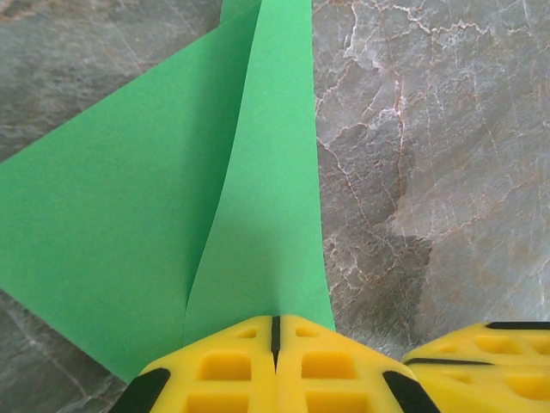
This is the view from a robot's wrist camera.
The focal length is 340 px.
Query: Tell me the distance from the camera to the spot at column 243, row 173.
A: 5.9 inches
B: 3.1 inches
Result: B: 3.1 inches
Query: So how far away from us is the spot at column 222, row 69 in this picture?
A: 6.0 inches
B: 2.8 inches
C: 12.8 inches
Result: B: 2.8 inches
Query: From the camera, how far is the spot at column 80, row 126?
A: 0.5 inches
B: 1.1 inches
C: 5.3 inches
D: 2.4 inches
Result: D: 2.4 inches
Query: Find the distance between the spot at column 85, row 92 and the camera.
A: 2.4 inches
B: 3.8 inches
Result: A: 2.4 inches
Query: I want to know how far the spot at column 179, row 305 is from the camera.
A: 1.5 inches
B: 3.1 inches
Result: B: 3.1 inches
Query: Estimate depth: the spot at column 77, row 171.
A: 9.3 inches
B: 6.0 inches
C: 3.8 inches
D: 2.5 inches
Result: D: 2.5 inches
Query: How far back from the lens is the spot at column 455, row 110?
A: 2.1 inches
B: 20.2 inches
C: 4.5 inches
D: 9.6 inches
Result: C: 4.5 inches
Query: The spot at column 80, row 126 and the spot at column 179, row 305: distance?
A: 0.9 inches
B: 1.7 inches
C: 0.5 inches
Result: B: 1.7 inches
